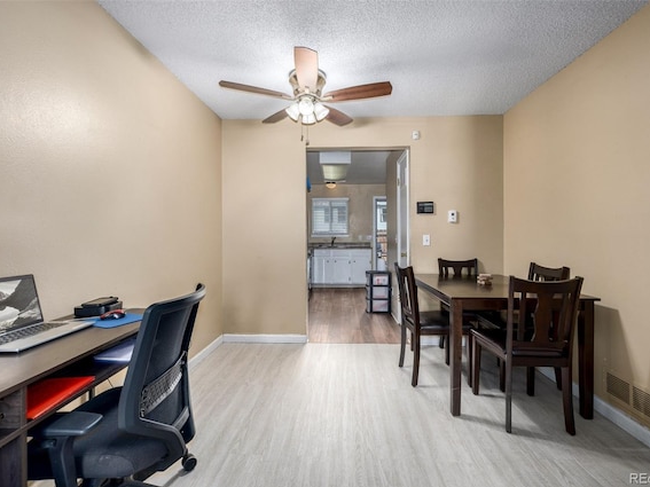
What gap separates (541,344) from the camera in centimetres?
180

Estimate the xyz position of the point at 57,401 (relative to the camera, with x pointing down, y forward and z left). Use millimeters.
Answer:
(492, 1013, 829)

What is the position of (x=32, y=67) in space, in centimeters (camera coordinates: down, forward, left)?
(-78, 145, 129)

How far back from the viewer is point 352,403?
2.20 metres

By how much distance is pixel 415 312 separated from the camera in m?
2.43

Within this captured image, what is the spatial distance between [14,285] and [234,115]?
8.50ft

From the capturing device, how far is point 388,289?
484cm

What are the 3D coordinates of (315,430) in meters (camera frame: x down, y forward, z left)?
(1.13, 1.91, 0.05)

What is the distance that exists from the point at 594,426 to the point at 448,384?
35.0 inches

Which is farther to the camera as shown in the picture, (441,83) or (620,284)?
(441,83)

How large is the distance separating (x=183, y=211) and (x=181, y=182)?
0.79 ft

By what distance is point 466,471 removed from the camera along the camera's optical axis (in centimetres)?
154

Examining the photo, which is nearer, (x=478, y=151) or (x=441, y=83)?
(x=441, y=83)

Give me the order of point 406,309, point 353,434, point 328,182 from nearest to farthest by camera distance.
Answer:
point 353,434
point 406,309
point 328,182

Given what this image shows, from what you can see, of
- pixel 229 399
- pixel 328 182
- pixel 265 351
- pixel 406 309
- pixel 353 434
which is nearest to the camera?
pixel 353 434

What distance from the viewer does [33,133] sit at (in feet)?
4.77

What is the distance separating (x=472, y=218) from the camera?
3379 mm

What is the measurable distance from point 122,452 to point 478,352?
2.13 meters

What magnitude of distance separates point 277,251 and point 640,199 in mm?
2942

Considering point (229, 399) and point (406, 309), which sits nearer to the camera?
point (229, 399)

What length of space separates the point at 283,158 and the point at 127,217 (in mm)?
1796

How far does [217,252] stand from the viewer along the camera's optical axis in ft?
11.2

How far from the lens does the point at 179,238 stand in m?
2.67
